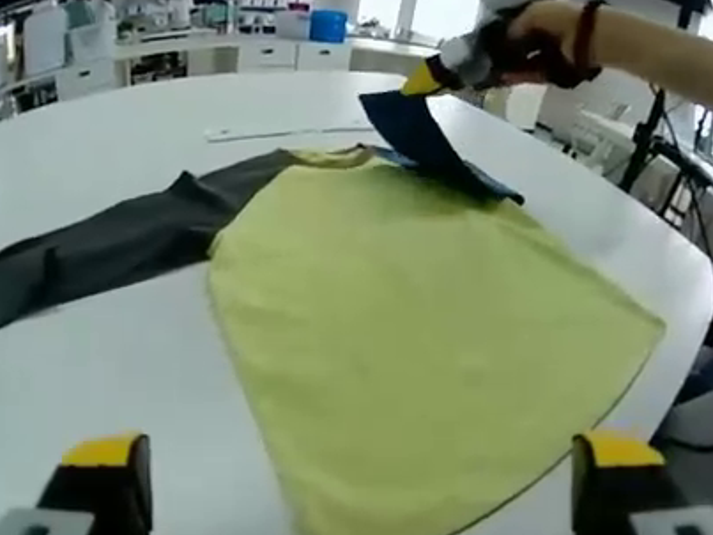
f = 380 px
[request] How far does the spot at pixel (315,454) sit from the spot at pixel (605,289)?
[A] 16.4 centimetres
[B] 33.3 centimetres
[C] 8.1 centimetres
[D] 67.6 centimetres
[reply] [B] 33.3 centimetres
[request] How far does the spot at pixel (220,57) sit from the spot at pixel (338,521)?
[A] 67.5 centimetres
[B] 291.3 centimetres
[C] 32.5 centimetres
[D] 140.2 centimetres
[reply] [B] 291.3 centimetres
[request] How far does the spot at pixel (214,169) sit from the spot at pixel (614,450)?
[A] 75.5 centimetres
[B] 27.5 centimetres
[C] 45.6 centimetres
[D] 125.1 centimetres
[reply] [C] 45.6 centimetres
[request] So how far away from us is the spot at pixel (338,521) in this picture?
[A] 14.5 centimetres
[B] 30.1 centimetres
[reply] [A] 14.5 centimetres
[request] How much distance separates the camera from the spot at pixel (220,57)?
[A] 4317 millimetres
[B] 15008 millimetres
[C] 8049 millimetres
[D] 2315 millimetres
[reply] [D] 2315 millimetres
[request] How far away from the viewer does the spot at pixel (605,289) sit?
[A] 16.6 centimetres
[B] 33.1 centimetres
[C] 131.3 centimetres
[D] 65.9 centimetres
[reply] [B] 33.1 centimetres
